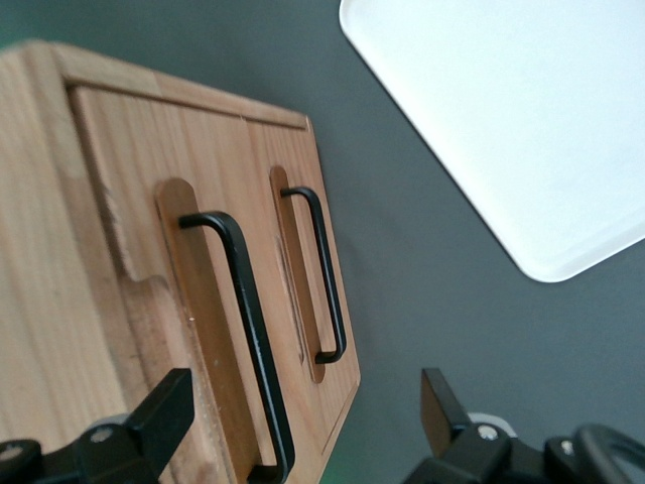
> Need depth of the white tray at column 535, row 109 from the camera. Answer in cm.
38.1
